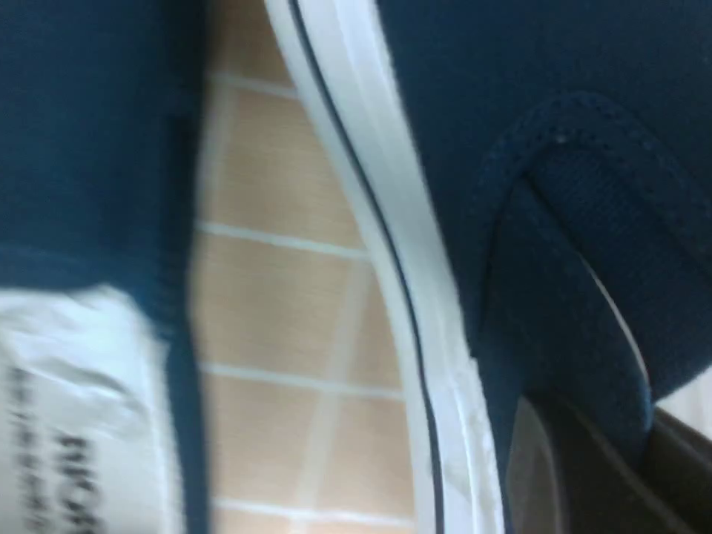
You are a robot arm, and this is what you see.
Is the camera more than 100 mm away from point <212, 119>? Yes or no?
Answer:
yes
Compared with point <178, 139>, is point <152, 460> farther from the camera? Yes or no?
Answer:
yes
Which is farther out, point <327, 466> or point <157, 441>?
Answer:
point <327, 466>
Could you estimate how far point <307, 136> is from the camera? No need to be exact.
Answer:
That's 184 mm.
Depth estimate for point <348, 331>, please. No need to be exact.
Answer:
Approximately 196 mm.
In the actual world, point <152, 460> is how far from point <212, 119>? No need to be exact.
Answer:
About 90 mm.
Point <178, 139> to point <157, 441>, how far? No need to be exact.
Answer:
About 76 mm, straight-line.
